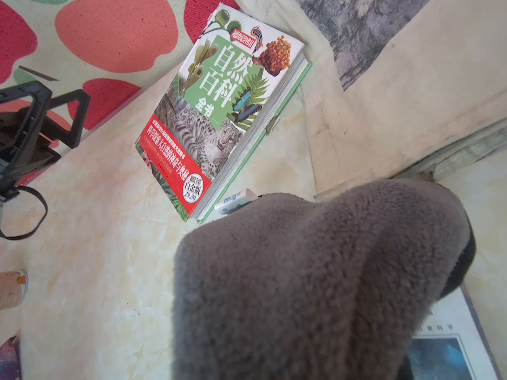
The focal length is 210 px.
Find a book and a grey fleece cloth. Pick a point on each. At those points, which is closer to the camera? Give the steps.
Book: at (244, 67), depth ≈ 27.6 cm
Grey fleece cloth: at (286, 326), depth ≈ 4.8 cm
Comparison: 4.8 < 27.6
Closer to the camera: grey fleece cloth
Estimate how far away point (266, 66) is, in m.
0.262
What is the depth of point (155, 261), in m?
0.326
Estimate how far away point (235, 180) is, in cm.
29.2
